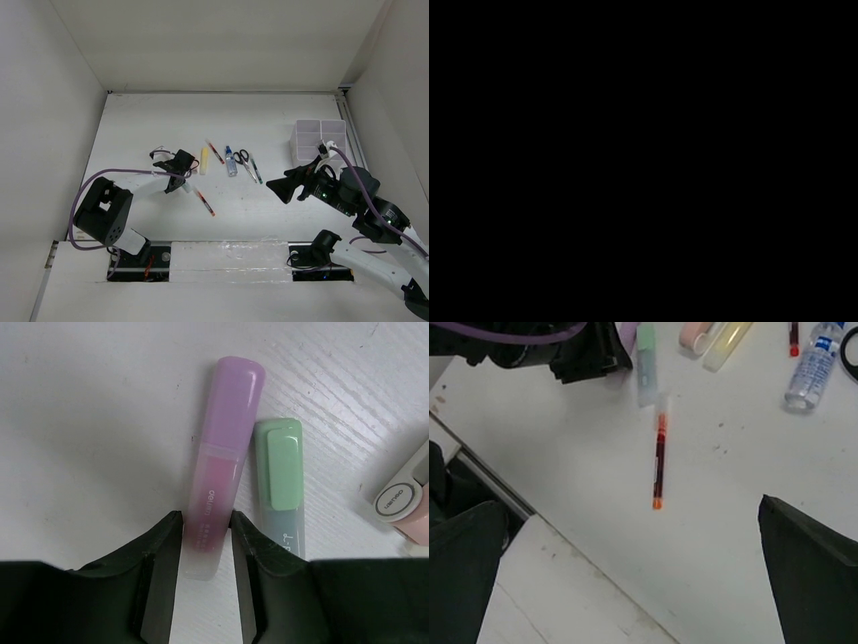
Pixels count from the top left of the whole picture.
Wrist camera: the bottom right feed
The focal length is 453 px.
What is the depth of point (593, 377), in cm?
50.8
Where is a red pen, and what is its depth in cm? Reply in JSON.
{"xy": [660, 453], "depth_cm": 51.4}
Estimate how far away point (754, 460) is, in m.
0.460
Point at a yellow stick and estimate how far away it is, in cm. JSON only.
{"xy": [740, 324], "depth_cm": 51.6}
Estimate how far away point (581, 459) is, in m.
0.568
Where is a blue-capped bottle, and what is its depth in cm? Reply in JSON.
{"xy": [816, 356], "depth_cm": 43.8}
